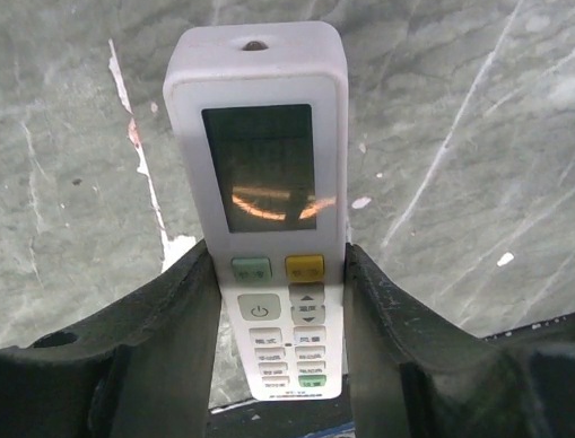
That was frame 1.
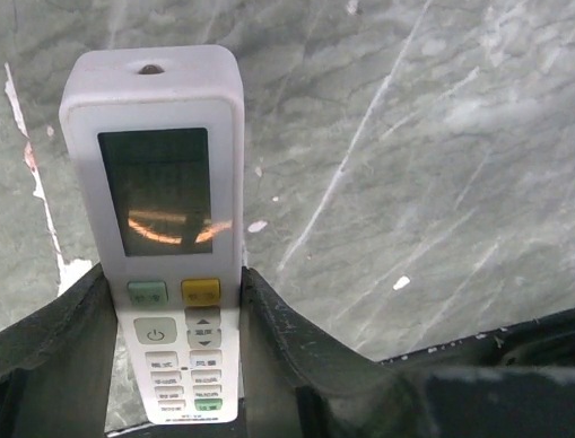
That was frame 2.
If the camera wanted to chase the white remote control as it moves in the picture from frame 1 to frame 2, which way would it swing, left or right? left
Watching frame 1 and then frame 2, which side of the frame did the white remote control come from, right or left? right
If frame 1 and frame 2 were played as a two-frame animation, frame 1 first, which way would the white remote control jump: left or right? left
